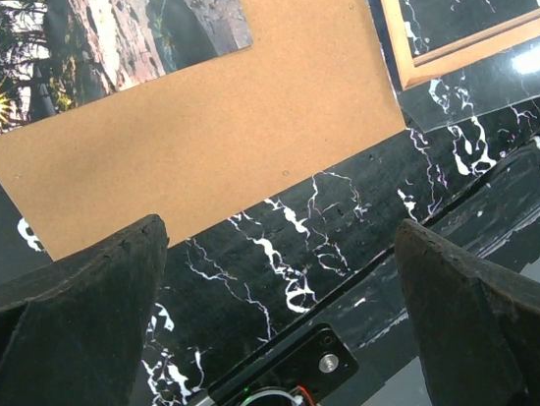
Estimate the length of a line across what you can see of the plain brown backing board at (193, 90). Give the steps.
Physical size ≈ 30.3 cm
Opposite edges: (3, 186), (366, 5)
Size in pixels = sqrt((366 - 3)^2 + (186 - 5)^2) = 406 px
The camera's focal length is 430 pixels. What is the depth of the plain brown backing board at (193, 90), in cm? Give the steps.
Distance from the camera = focal length * physical size / size in pixels = 430 * 30.3 / 406 = 32.1 cm
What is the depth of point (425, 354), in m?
0.118
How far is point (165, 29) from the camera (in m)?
0.300
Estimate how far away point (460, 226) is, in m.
0.422
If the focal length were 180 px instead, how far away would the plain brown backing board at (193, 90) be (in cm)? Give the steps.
Distance from the camera = focal length * physical size / size in pixels = 180 * 30.3 / 406 = 13.4 cm
